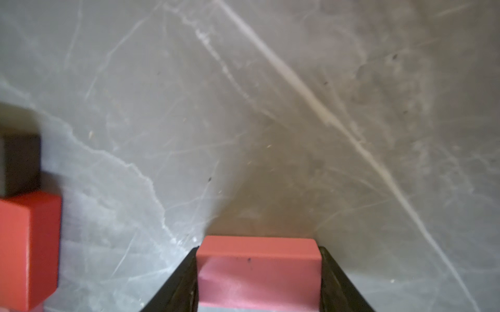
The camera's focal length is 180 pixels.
How far is the pink crossbar block @ (262, 273) displaced sideways from the gripper fingers?
Answer:
Right by 0.3 centimetres
Along the viewing direction, how far away is the pink crossbar block @ (262, 273)?
A. 8.0 centimetres
B. 15.4 centimetres
Answer:
A. 8.0 centimetres
